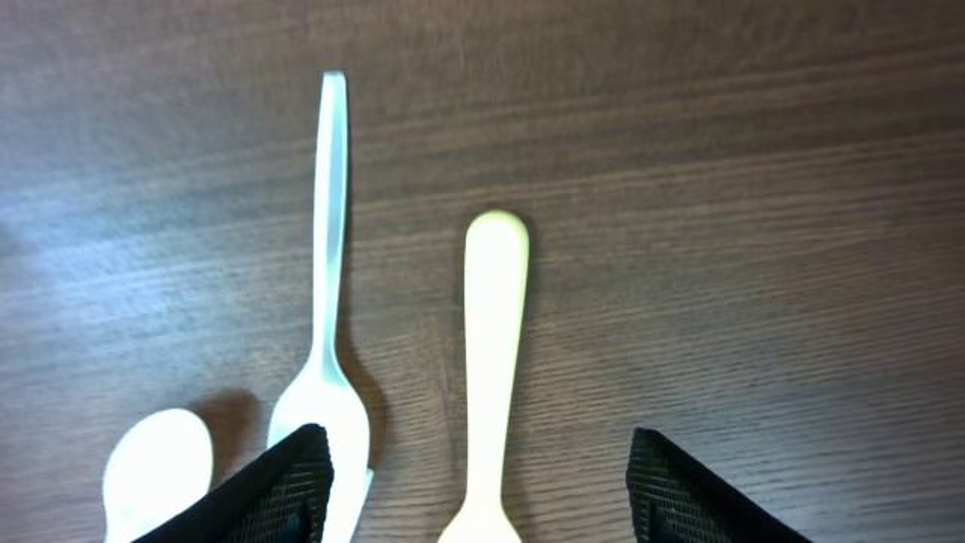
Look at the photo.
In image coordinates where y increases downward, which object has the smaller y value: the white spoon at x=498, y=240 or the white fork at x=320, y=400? the white spoon
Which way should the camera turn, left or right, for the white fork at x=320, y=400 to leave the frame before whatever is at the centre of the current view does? right
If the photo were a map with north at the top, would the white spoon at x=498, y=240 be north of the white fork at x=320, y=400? yes
